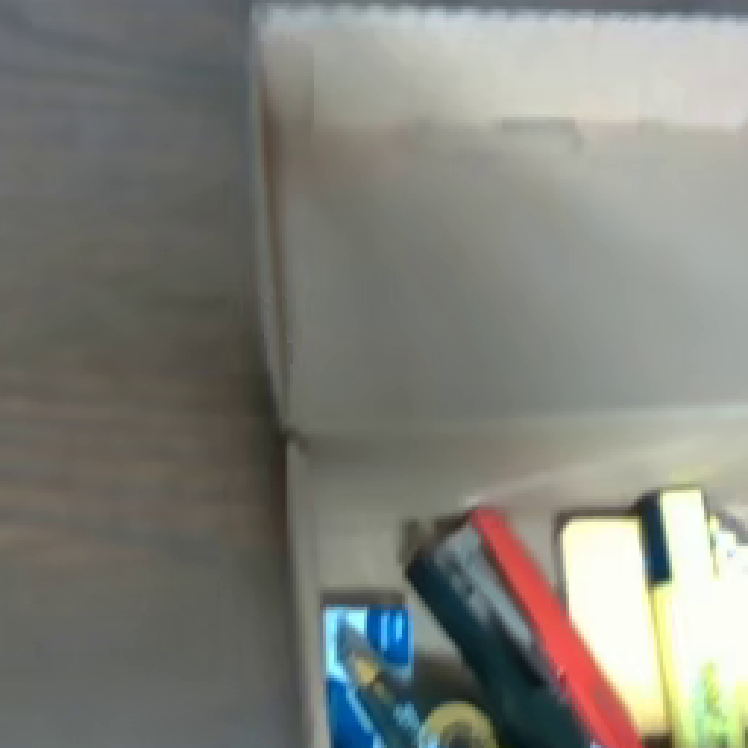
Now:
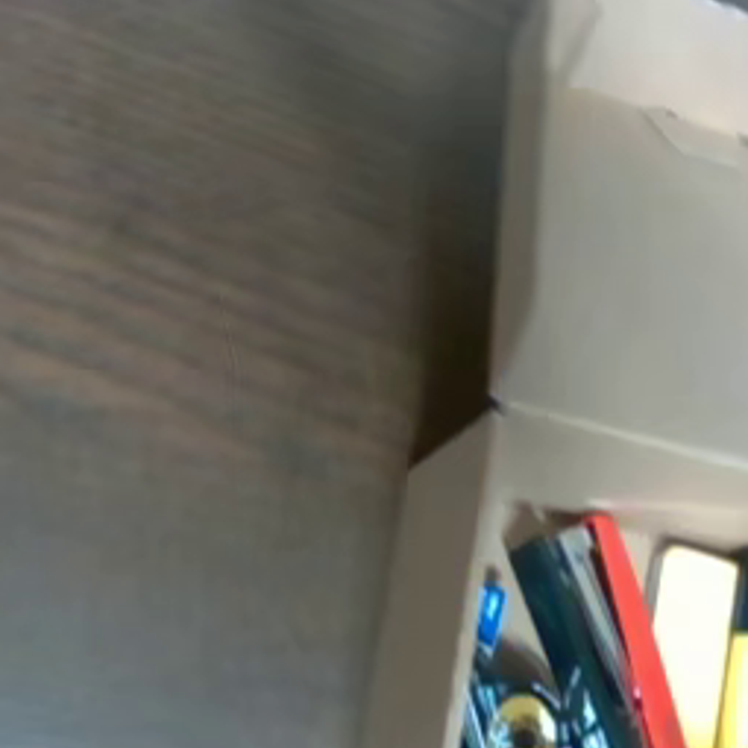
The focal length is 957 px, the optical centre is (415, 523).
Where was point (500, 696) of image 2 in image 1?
[422, 711]
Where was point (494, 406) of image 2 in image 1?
[290, 437]
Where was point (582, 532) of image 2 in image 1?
[469, 532]
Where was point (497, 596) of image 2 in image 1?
[401, 617]
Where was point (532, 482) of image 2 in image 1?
[385, 498]
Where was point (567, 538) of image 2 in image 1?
[455, 542]
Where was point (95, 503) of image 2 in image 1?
[2, 638]
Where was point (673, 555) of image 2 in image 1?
[571, 529]
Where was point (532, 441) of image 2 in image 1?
[355, 459]
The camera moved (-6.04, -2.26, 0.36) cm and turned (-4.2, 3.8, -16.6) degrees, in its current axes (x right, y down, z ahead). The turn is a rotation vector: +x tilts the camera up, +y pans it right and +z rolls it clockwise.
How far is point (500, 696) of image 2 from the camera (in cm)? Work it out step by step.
In image 1: (422, 711)
Lens distortion: small
With the camera's turn undone = (422, 711) rotated by (4.2, -3.8, 16.6) degrees = (316, 626)
Disparity in x = 316 - 500 = -184 px
Pixels from centre = 316 - 415 = -99 px
Depth = (focal length · move right - pixels from centre · move ahead) / disparity = (957 · (-6.04) - (-99) · 0.36) / (-184) = (-5780.28 - (-35.64)) / (-184) = -5744.64 / (-184) = 31.2 cm
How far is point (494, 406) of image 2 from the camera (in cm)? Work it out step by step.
In image 1: (290, 437)
Lens distortion: small
With the camera's turn undone = (290, 437) rotated by (4.2, -3.8, 16.6) degrees = (265, 323)
Disparity in x = 265 - 494 = -229 px
Pixels from centre = 265 - 415 = -150 px
Depth = (focal length · move right - pixels from centre · move ahead) / disparity = (957 · (-6.04) - (-150) · 0.36) / (-229) = (-5780.28 - (-54)) / (-229) = -5726.28 / (-229) = 25.0 cm
